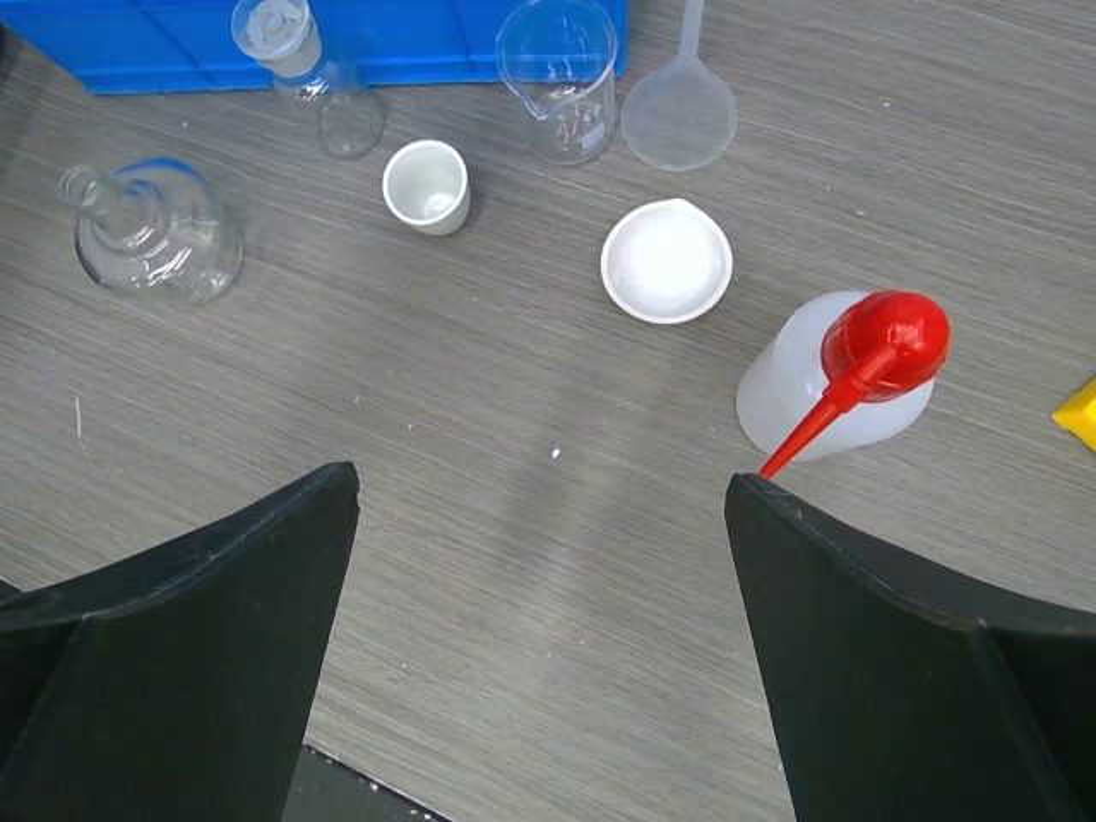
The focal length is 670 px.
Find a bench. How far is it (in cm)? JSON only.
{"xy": [428, 394], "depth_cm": 36.5}
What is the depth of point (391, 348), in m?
0.372
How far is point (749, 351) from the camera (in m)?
0.350
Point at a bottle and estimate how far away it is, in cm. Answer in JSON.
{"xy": [839, 386], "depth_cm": 20.4}
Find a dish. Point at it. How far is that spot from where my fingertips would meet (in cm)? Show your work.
Where the fingertips would meet: at (538, 491), depth ~ 14.9 cm
Dish: at (667, 261), depth ~ 34.9 cm
Ahead = object depth - fingertip depth = 34.9 - 14.9 = 20.0 cm
Right of the fingertips ~ 6.3 cm
Down from the fingertips ~ -9.6 cm
Distance = sqrt(ahead**2 + right**2 + down**2) = sqrt(20.0**2 + 6.3**2 + (-9.6)**2) = 23.1 cm
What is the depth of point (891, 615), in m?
0.078
